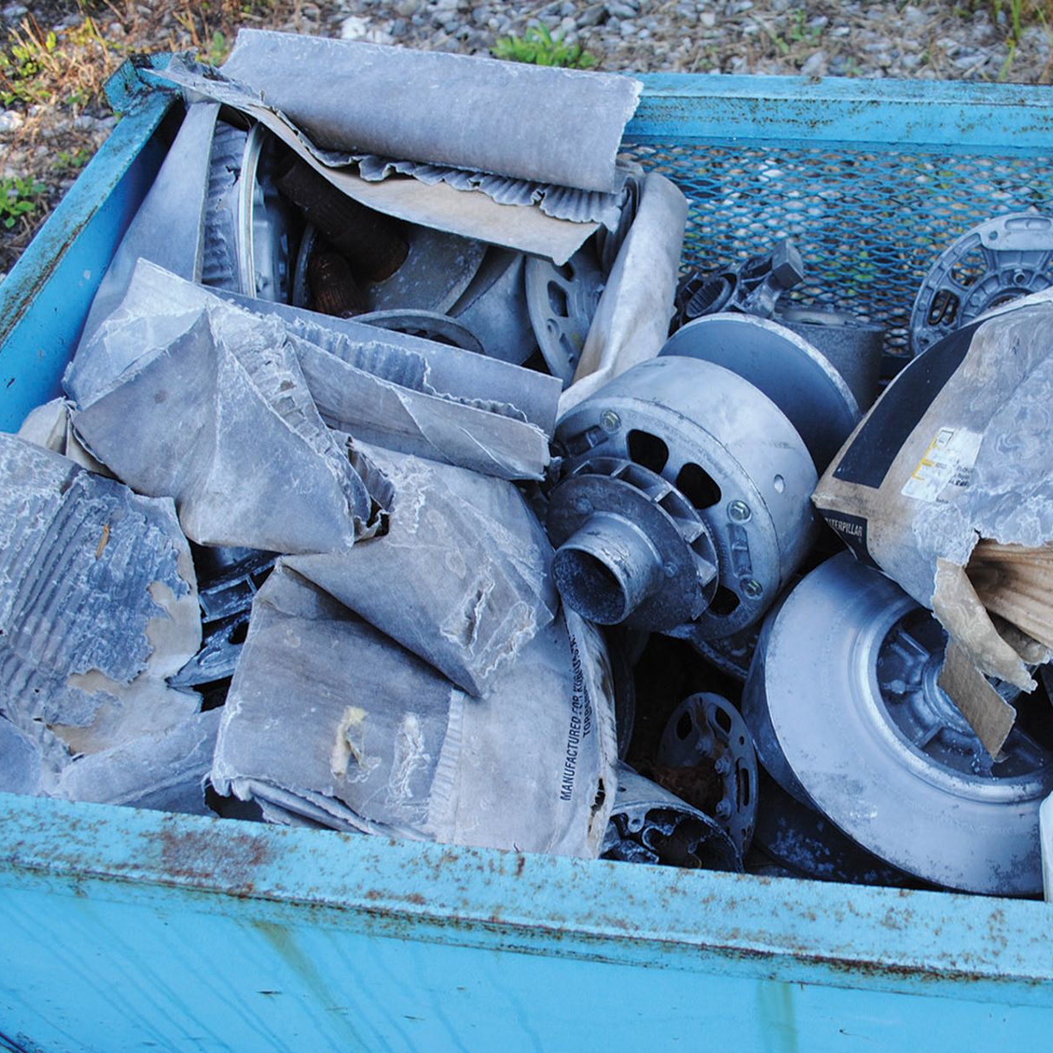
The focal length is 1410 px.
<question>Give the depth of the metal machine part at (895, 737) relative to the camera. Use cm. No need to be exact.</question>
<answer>89</answer>
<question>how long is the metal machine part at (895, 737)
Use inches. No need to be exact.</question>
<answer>10</answer>
